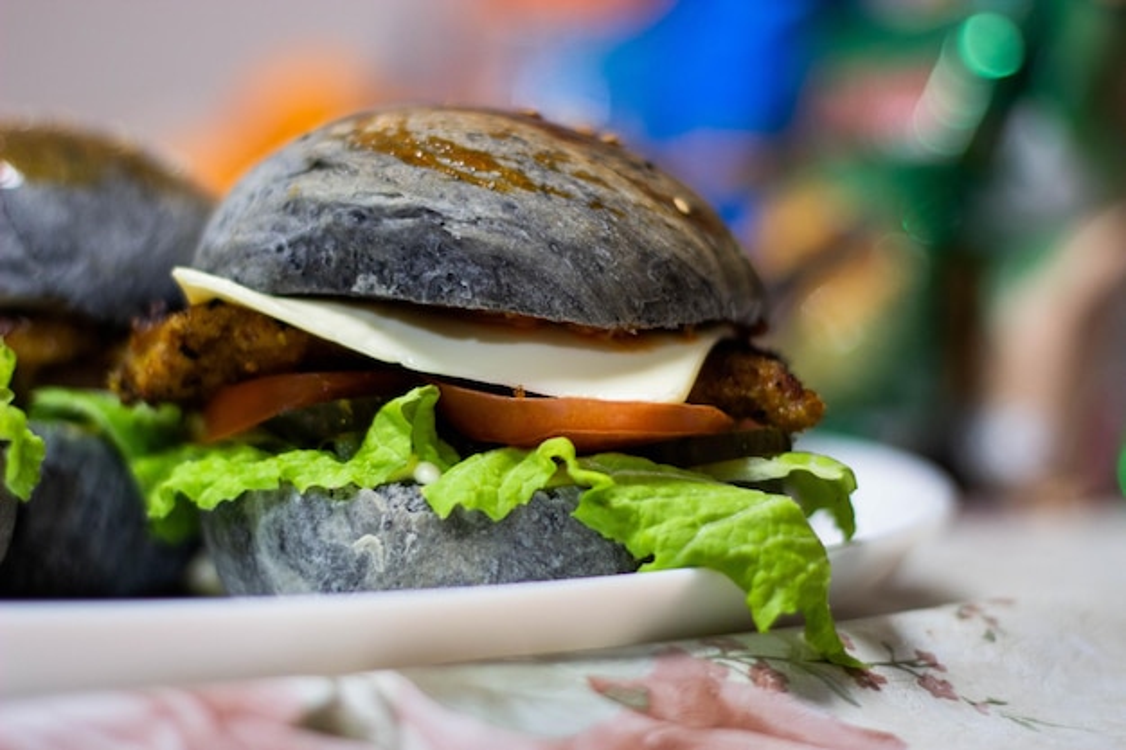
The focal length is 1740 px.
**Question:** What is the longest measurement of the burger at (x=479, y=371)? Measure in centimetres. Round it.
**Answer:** 13 centimeters

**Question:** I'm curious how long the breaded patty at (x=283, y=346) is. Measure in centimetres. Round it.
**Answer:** 13 centimeters

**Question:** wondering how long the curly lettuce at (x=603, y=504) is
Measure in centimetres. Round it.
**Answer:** 12 centimeters

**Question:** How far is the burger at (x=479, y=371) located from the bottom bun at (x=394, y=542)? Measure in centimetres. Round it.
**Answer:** 3 centimeters

